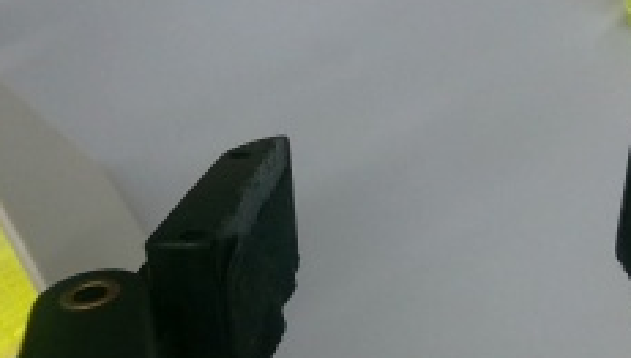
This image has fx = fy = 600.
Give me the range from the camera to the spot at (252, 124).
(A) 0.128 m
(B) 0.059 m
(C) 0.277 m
(C)
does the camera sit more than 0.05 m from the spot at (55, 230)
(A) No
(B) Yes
(B)
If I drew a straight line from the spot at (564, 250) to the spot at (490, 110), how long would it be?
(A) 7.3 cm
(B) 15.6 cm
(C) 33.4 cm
(A)
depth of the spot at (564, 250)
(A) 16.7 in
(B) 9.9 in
(B)
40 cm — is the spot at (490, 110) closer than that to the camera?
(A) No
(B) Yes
(B)
